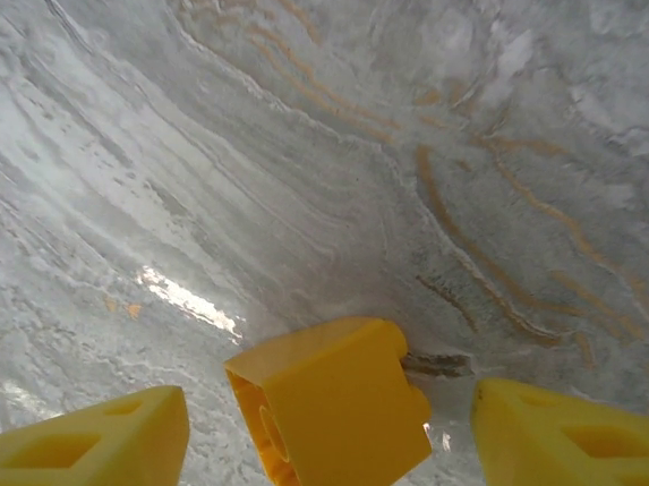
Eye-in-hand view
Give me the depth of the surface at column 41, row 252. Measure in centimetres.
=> 12.6 cm
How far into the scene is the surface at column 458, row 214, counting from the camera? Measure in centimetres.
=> 9.9 cm
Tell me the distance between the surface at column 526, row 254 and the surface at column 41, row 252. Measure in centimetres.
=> 12.9 cm
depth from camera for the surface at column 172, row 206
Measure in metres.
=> 0.115 m
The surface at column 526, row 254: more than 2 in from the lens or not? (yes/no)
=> Yes
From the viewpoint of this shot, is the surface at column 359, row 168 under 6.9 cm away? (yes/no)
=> No
